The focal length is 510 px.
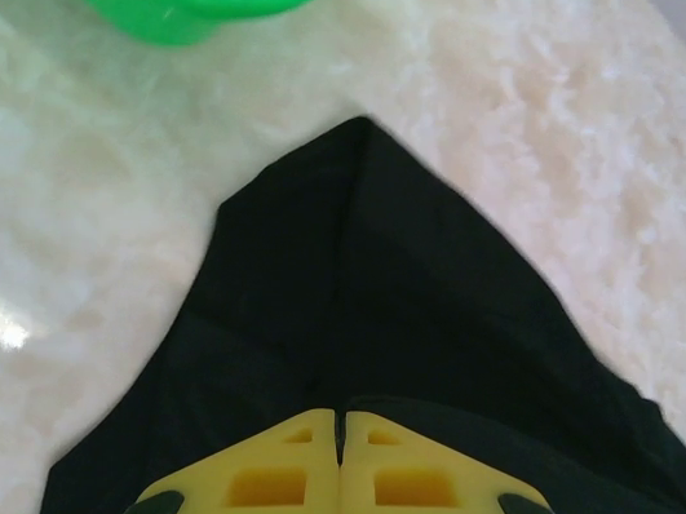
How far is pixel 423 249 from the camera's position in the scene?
0.288 m

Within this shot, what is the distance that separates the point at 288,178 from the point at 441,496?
0.689ft

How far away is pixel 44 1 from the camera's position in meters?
0.225

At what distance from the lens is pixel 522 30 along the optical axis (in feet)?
1.242

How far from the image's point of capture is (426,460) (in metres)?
0.073

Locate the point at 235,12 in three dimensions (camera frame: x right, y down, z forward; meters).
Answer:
(-0.035, -0.080, 0.164)

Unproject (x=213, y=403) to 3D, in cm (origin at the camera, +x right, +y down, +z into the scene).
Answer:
(-5.8, 6.6, 22.8)

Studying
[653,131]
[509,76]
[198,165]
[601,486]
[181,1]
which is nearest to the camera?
[181,1]

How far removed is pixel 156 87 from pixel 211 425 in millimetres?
161

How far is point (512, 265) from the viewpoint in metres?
0.324

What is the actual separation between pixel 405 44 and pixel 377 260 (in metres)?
0.146

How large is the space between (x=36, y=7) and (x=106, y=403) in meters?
0.178

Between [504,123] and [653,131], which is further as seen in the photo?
[653,131]

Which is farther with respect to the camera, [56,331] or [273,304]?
[273,304]

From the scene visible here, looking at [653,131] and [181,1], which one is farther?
[653,131]

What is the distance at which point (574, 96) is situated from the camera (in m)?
0.395

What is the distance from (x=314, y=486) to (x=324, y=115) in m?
0.244

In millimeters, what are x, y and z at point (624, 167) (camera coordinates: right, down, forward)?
(228, -73, 410)

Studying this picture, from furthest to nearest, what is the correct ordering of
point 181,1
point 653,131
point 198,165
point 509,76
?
point 653,131, point 509,76, point 198,165, point 181,1

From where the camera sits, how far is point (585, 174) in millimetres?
385

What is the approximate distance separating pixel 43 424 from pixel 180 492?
17.3 centimetres

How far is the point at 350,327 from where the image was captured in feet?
0.879

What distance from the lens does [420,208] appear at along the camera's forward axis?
0.295 metres
